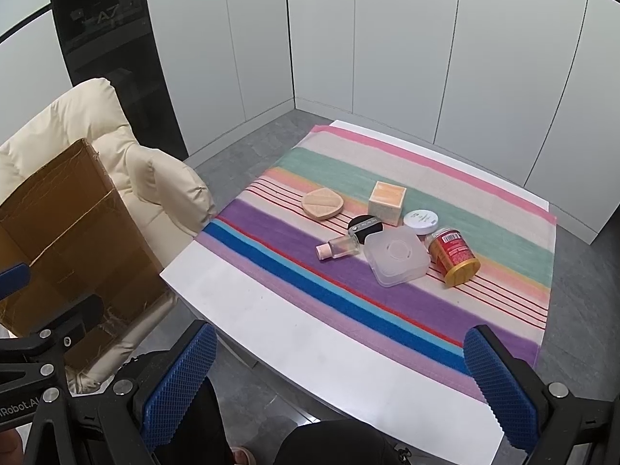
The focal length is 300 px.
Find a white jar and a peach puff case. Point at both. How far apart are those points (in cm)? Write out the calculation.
White jar: pixel (420, 221), depth: about 45.3 cm
Peach puff case: pixel (321, 204), depth: about 49.0 cm
Gap across the image: about 15.9 cm
Depth gap = 49.0 - 45.3 = 3.7 cm
Total distance = sqrt(gap across the image^2 + depth gap^2) = sqrt(15.9^2 + 3.7^2) = 16.3 cm
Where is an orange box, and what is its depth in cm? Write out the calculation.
Position in the image: (388, 197)
Opposite edges: (382, 221), (391, 184)
Size in pixels = sqrt((391 - 382)^2 + (221 - 184)^2) = 38 px
Real size: about 6.1 cm
Depth = focal length * real size / size in pixels = 300 * 6.1 / 38 = 48.2 cm
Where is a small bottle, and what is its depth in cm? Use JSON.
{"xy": [340, 247], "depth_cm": 43.6}
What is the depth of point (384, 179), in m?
0.56
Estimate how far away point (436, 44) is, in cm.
95.9
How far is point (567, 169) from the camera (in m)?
0.92
